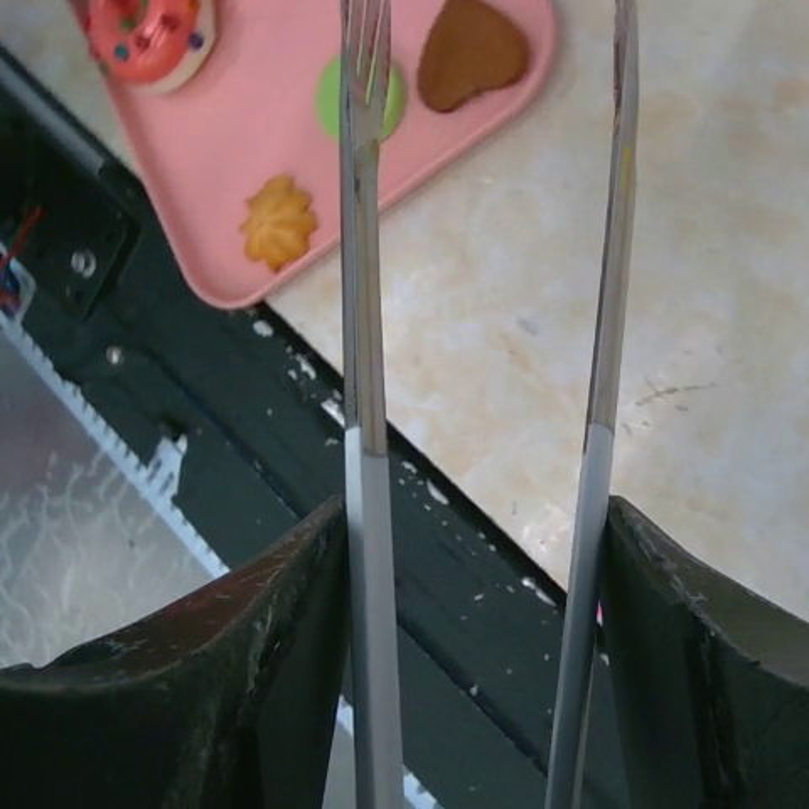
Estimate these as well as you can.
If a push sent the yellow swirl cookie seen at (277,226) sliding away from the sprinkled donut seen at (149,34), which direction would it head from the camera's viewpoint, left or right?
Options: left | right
right
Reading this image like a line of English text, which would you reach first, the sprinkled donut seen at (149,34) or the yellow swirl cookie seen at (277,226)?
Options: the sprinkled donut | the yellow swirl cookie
the sprinkled donut
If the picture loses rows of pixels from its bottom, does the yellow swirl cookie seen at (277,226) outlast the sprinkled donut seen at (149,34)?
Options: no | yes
no
